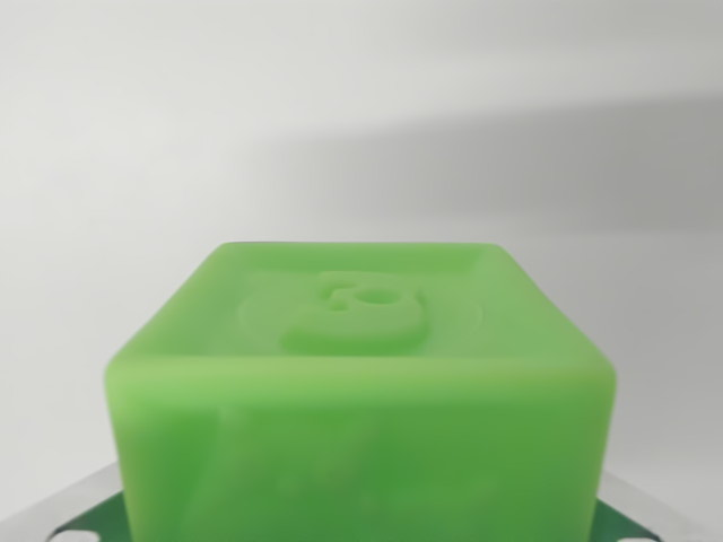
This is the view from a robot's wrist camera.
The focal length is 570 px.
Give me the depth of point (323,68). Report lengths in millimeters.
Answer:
Approx. 262 mm
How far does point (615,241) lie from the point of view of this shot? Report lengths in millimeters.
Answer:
Approx. 285 mm
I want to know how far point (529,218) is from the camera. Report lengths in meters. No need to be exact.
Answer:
Approx. 0.28 m
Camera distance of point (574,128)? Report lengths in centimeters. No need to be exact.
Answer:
Approx. 27 cm
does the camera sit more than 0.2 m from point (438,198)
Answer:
Yes
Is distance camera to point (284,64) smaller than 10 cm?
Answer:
No
